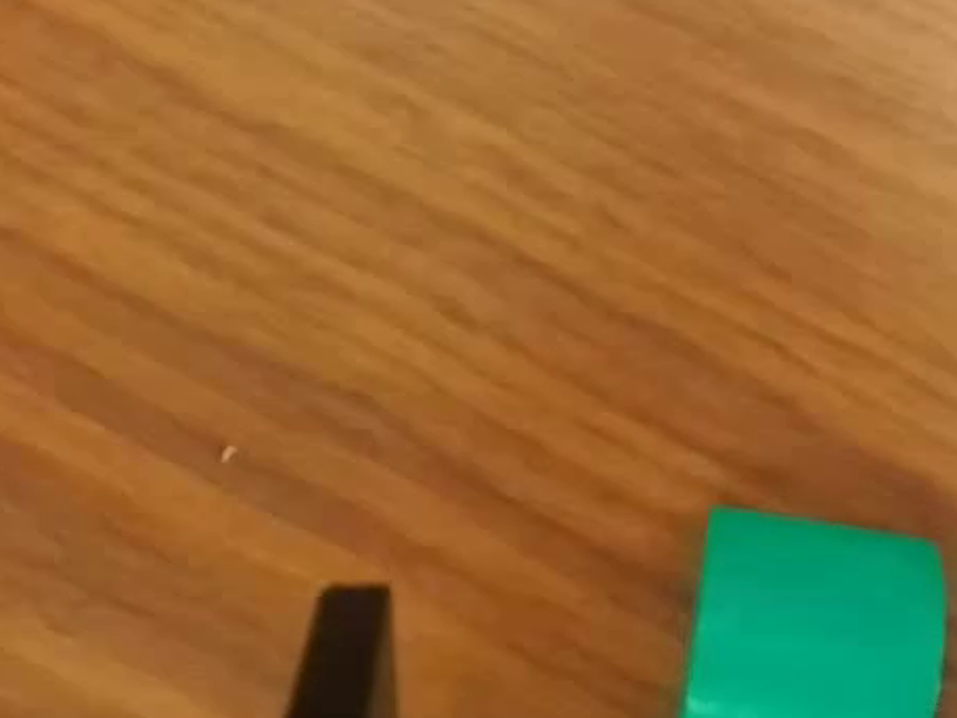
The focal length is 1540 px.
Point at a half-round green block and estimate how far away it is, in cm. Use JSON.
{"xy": [809, 658], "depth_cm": 18.5}
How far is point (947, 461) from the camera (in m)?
0.20
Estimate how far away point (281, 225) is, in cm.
19.8
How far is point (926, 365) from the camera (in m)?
0.20
